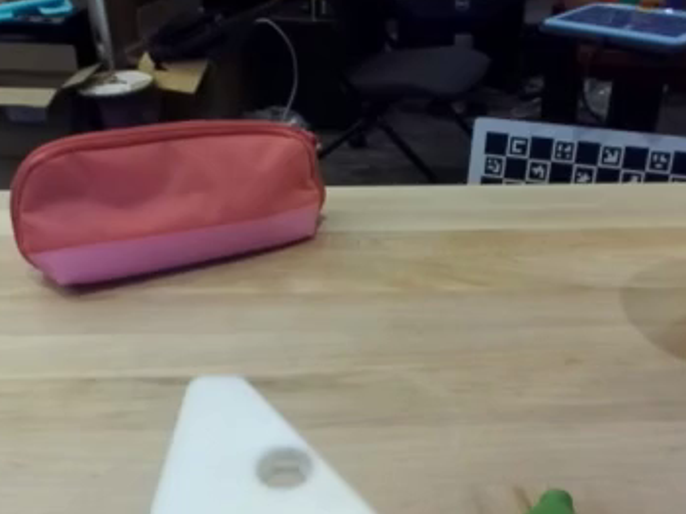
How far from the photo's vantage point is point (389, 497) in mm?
360

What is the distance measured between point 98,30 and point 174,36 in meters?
0.354

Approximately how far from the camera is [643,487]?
358 mm

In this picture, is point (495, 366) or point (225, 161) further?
point (225, 161)

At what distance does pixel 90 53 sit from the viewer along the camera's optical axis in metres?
3.250

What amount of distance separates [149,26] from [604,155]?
7.870ft

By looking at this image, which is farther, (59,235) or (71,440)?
(59,235)

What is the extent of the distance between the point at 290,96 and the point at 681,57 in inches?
85.98

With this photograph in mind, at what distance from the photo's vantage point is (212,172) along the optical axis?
55.3 centimetres

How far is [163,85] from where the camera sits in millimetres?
3081

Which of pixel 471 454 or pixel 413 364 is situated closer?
pixel 471 454

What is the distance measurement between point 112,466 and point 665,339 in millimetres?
352

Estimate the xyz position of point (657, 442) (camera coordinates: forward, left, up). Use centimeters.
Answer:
(38.4, -17.5, -10.3)

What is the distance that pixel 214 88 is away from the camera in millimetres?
3175

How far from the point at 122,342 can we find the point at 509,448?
0.262 meters

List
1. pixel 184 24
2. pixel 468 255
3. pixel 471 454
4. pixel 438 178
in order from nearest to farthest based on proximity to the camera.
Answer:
pixel 471 454, pixel 468 255, pixel 438 178, pixel 184 24

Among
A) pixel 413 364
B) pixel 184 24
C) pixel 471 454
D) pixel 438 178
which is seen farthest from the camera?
pixel 184 24

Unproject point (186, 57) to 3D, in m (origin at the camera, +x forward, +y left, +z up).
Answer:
(3.180, 0.679, 0.867)

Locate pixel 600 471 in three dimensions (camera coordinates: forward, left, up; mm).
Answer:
(368, -137, -114)

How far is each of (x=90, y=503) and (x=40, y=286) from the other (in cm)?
23.2

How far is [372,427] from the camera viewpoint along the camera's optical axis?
1.323ft

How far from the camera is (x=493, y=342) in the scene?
467 mm

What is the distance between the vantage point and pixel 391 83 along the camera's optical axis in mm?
2410
